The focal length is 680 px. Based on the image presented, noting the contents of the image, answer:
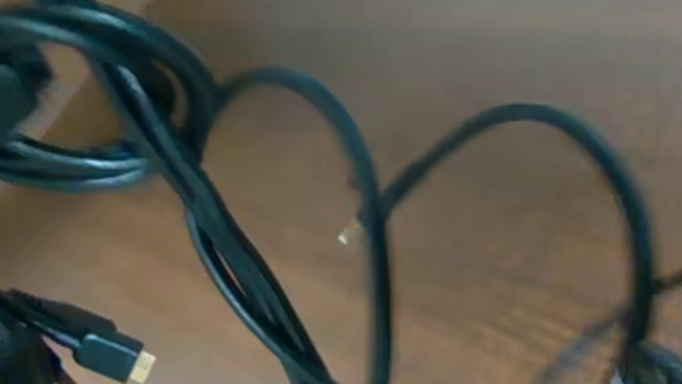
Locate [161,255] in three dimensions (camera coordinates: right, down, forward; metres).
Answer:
(-0.182, 0.063, 0.696)

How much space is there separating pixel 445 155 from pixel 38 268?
508mm

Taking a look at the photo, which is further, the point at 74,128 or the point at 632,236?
the point at 74,128

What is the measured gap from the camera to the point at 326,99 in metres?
0.68

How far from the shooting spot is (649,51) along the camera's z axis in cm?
52.5

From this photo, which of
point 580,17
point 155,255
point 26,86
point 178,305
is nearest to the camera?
point 26,86

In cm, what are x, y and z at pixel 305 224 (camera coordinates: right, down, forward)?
(-3.2, 2.8, 61.7)

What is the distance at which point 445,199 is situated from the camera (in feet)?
1.81

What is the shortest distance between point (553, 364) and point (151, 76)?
349 millimetres

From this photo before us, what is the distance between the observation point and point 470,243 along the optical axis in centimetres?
51.8

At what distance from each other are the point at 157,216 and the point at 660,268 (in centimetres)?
50.1

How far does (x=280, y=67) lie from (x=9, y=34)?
0.60m

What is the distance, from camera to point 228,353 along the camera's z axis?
1.905 ft

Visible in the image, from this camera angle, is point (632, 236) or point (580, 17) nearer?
point (632, 236)

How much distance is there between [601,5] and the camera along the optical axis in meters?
0.58

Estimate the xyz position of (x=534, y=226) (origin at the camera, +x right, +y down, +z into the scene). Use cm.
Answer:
(14.1, 2.4, 49.7)

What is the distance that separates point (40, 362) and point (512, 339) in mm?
409

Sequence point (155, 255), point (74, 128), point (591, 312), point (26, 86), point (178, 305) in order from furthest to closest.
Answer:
1. point (74, 128)
2. point (155, 255)
3. point (178, 305)
4. point (591, 312)
5. point (26, 86)

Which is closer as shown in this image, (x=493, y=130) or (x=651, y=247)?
(x=651, y=247)

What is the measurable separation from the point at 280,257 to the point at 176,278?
0.398 feet

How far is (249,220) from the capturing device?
657 mm

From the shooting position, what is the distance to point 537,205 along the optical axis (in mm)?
505

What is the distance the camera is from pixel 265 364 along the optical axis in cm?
55.5
